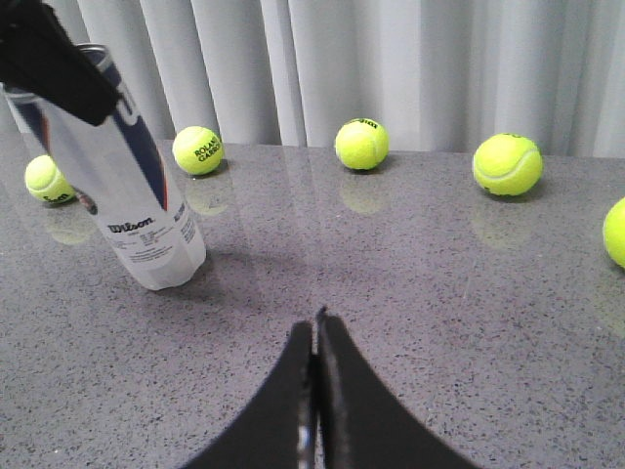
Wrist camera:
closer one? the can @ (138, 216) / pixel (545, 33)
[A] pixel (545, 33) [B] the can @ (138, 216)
B
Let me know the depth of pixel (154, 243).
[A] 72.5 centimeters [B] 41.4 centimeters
B
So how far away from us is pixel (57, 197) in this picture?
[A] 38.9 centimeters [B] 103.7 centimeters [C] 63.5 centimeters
C
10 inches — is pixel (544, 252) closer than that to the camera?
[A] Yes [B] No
B
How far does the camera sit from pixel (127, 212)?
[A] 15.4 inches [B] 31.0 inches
A
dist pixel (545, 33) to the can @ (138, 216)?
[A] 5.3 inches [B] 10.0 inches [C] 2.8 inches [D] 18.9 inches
D
